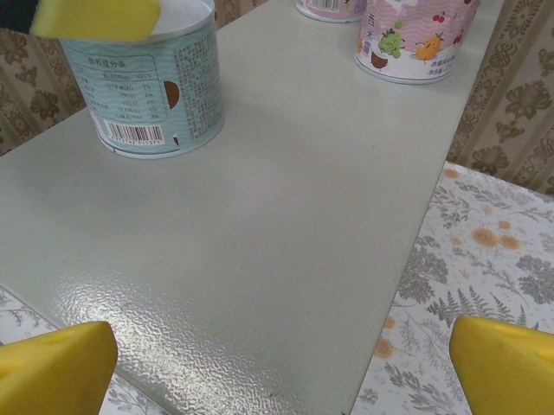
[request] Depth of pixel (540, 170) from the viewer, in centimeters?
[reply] I'd say 64.4 cm.
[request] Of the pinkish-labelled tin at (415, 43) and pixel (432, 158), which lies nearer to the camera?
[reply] Pixel (432, 158).
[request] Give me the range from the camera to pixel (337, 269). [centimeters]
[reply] Approximately 13.7 cm.
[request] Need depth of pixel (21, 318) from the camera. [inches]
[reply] 18.7 in, roughly.
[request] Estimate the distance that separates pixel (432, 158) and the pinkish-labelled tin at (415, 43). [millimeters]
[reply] Estimated: 87 mm.
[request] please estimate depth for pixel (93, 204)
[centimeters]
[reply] 15.8 cm or so.
